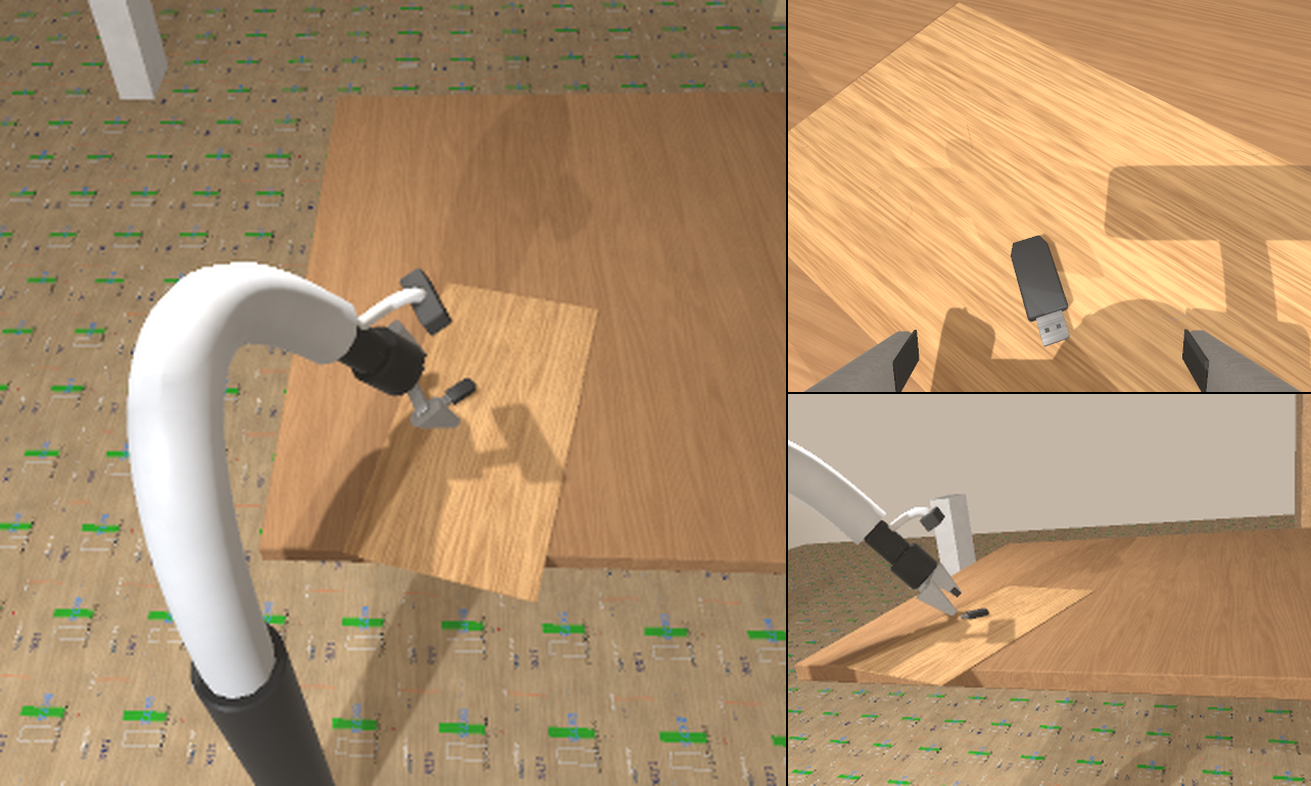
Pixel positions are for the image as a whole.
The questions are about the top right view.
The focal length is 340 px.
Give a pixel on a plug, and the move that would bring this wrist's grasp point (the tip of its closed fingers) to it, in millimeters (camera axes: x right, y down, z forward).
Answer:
(1040, 288), offset (-4, -13, 28)

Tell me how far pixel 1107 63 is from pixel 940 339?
0.196m

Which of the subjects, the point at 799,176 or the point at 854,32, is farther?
the point at 854,32

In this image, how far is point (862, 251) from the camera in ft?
0.576

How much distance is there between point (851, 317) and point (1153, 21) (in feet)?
0.876

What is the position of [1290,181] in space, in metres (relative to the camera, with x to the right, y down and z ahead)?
(0.131, -0.008, 0.187)

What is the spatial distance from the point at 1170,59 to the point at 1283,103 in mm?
76

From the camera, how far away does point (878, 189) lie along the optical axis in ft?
0.630

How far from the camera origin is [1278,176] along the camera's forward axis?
7.43 inches

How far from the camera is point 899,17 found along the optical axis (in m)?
0.265

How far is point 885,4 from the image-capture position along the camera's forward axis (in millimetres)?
272

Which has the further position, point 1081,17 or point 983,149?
point 1081,17

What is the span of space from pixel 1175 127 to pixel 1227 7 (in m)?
0.127

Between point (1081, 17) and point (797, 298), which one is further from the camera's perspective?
point (1081, 17)

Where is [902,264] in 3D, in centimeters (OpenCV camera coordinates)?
(-7.3, 3.4, 17.2)

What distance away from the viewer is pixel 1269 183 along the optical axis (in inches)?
7.34

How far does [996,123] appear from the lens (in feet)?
0.694

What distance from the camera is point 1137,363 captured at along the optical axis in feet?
0.486
